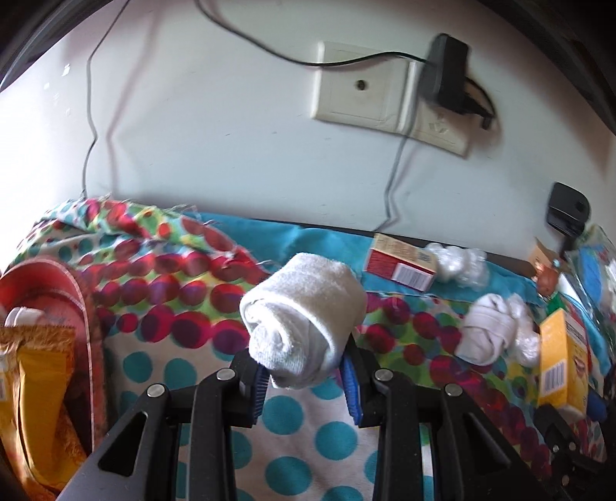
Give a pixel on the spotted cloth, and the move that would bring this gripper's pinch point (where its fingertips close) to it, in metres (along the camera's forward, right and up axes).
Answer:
(293, 435), offset (-0.023, -0.006, -0.060)

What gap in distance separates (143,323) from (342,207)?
22.8cm

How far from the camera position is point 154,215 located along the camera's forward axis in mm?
198

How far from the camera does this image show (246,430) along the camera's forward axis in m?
0.106

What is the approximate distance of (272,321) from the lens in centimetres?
8.5

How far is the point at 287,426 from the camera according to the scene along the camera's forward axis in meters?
0.111

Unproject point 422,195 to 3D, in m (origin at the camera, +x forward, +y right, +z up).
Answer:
(0.242, 0.138, 0.081)

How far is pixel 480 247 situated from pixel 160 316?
1.309 ft

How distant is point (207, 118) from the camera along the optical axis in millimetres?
195

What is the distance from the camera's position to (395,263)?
19.2 cm

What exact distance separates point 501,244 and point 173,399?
0.418 m

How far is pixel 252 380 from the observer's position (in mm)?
73

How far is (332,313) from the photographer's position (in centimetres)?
9.3

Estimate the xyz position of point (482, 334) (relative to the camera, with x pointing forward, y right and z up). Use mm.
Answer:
(136, 136, -52)

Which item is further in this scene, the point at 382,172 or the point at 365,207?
the point at 365,207

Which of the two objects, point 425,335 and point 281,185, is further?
point 281,185

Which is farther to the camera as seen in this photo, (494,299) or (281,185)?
(281,185)

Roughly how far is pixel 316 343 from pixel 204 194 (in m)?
0.236
